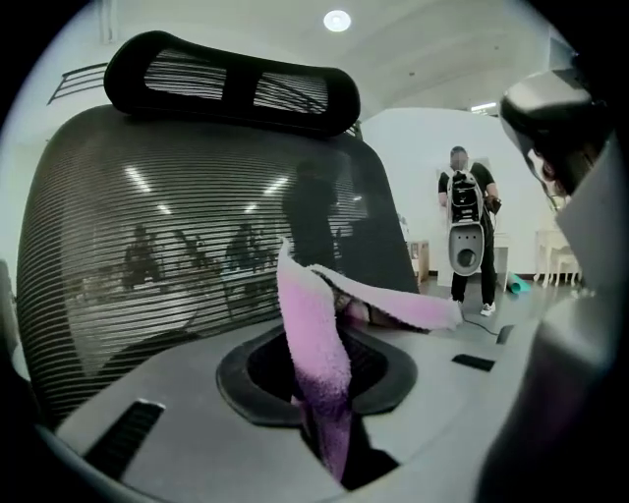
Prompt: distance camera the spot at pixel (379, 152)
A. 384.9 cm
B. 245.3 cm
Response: B. 245.3 cm

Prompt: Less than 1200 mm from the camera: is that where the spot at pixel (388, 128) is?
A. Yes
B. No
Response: B. No

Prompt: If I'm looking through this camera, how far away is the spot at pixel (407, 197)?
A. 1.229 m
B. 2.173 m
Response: B. 2.173 m

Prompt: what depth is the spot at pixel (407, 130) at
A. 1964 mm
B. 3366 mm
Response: A. 1964 mm

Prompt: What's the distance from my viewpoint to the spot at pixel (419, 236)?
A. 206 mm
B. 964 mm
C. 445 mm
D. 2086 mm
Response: D. 2086 mm

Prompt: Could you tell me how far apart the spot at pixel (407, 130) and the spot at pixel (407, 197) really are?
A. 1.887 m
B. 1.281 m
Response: B. 1.281 m

